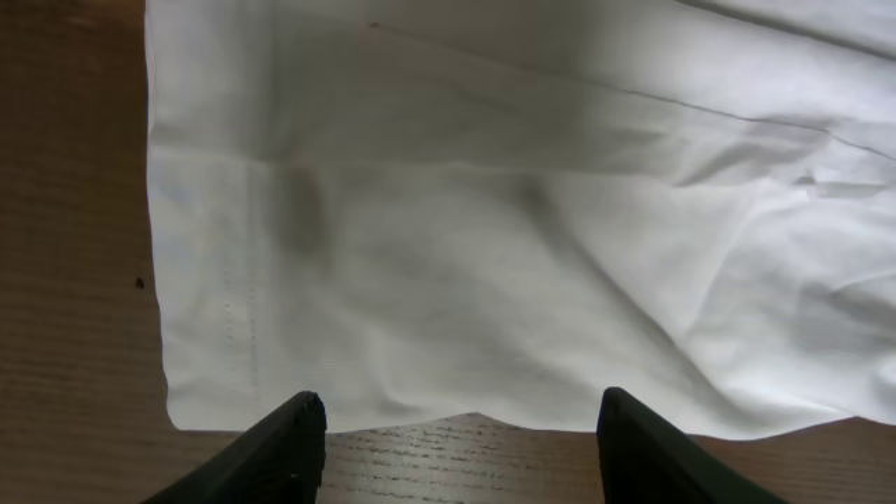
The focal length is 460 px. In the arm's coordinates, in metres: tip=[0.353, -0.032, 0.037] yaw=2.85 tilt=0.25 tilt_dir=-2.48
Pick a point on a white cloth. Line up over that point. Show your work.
White cloth: pixel (514, 203)
Going straight down, the gripper lands at: (426, 323)
Offset right in the image ≈ 0.025 m
Offset up in the image ≈ 0.037 m
Image right, in the arm's axes = (cos(yaw), sin(yaw)) = (cos(2.85), sin(2.85)) = (-0.958, 0.287)
Image up, in the arm's axes = (-sin(yaw), cos(yaw)) = (-0.287, -0.958)
Move = offset right × image right + offset up × image up = 0.025 × (-0.958, 0.287) + 0.037 × (-0.287, -0.958) = (-0.035, -0.028) m
Goal = tip + move = (0.353, -0.032) + (-0.035, -0.028) = (0.318, -0.060) m
Distance to move = √((-0.035)² + (-0.028)²) = 0.045 m
Lined up already (within 0.02 m)? 0.045 ≥ 0.02, so no
